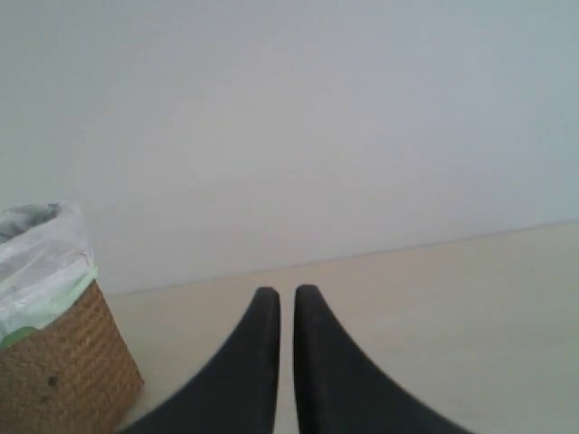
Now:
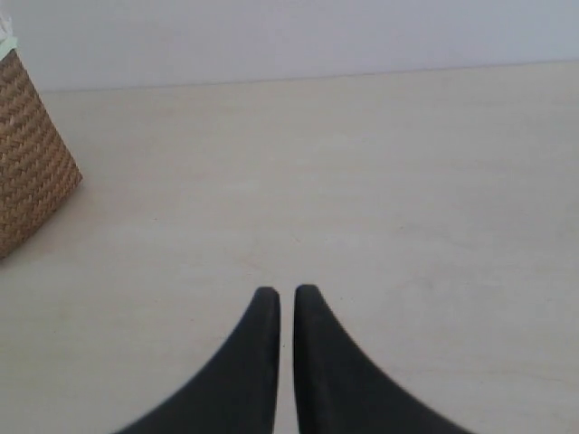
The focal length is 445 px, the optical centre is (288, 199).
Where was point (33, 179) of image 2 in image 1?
[101, 393]
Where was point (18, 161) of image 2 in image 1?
[90, 378]
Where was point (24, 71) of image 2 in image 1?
[100, 293]
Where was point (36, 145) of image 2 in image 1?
[106, 359]
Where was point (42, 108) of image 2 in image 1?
[112, 322]
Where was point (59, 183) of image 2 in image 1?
[123, 393]
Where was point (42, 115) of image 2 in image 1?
[112, 330]
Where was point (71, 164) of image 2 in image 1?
[135, 371]
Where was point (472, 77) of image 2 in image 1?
[502, 244]
